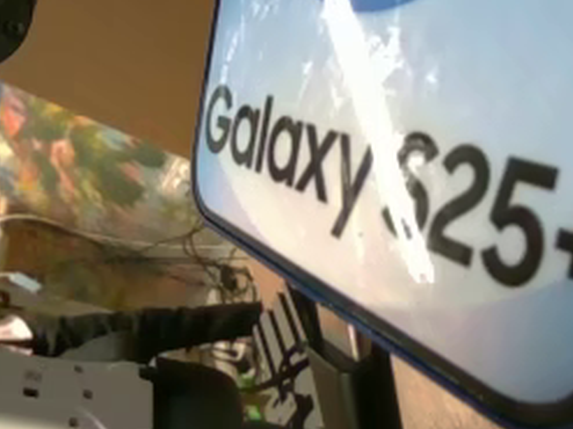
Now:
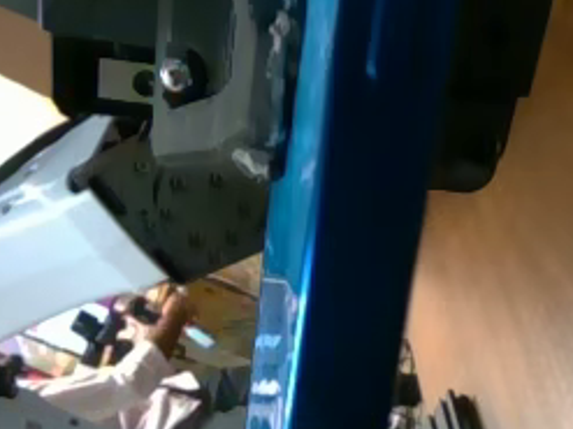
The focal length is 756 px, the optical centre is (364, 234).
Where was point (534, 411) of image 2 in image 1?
hidden
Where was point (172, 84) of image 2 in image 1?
moved
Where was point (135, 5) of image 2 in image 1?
moved
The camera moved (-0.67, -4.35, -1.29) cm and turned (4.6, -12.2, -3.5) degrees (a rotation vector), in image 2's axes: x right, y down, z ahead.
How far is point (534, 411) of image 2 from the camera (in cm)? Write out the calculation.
In image 1: hidden, so can't triangulate
Estimated depth ≈ 58.3 cm
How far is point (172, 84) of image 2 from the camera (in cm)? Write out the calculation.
In image 1: it moved, so can't triangulate
Estimated depth ≈ 13.4 cm
